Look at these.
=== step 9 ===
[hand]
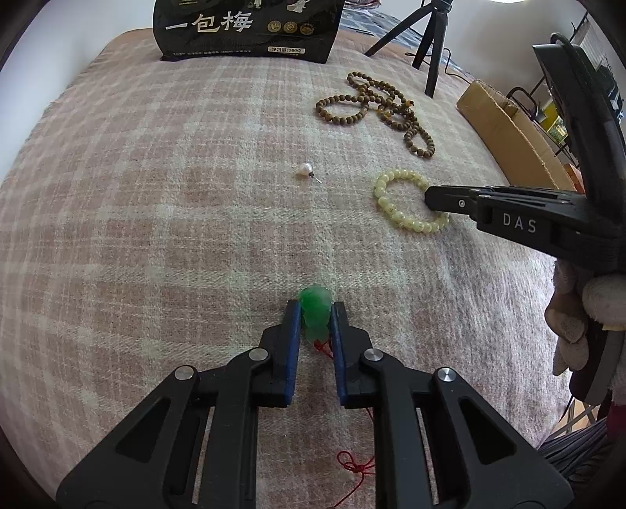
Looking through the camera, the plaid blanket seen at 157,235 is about 118 millimeters away.
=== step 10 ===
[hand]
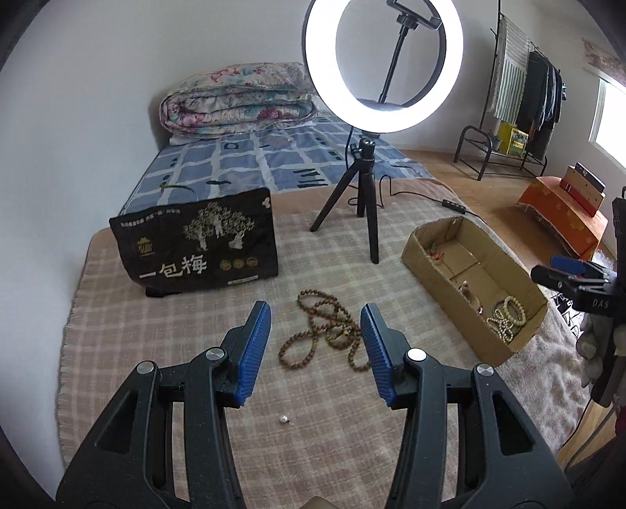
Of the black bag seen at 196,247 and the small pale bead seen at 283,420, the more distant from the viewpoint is the black bag.
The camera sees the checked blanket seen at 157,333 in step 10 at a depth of 277 millimeters.
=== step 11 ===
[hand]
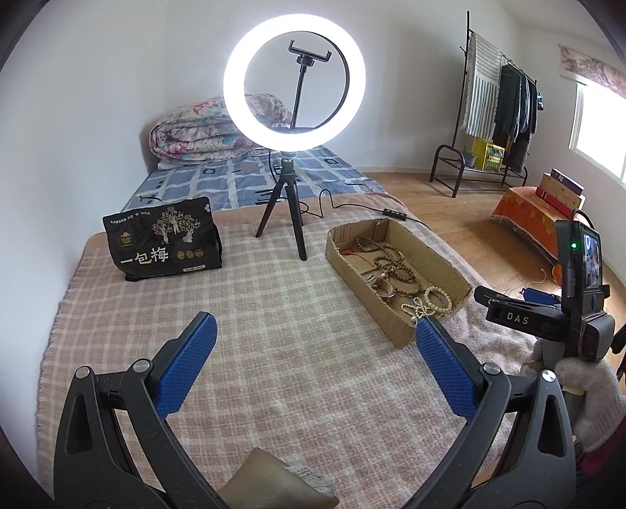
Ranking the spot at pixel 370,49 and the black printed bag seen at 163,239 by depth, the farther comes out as the spot at pixel 370,49.
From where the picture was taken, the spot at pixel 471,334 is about 342 millimeters away.
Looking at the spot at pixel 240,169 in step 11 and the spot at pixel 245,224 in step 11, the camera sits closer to the spot at pixel 245,224 in step 11.
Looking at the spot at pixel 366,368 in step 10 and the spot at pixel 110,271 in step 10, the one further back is the spot at pixel 110,271 in step 10.
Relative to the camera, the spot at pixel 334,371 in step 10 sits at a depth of 266 millimeters.
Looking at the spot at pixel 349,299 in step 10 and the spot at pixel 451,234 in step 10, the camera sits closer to the spot at pixel 349,299 in step 10.
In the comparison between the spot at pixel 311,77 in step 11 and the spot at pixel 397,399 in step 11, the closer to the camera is the spot at pixel 397,399 in step 11.
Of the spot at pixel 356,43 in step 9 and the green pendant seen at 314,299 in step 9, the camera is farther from the spot at pixel 356,43 in step 9.
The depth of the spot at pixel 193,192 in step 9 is 134 millimeters.
